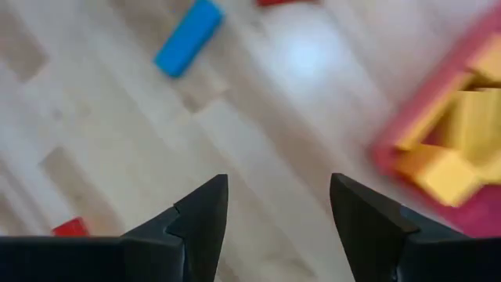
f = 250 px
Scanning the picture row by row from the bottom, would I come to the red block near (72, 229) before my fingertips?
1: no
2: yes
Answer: 2
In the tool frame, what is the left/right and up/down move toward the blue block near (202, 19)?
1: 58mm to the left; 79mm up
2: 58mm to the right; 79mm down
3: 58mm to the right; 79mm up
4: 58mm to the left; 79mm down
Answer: 1
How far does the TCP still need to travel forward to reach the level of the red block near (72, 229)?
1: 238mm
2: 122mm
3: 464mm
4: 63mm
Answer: 2
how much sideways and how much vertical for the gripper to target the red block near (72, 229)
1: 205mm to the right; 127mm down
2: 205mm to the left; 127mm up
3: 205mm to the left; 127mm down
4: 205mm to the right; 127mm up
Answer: 3
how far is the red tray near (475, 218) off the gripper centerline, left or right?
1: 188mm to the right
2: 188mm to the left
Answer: 1
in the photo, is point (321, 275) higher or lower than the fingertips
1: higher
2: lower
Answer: 2
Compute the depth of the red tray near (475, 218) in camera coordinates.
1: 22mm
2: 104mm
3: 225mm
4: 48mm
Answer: 3
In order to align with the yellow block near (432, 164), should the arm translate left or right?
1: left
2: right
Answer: 2
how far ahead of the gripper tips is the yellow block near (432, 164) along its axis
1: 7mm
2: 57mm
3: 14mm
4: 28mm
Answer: 2
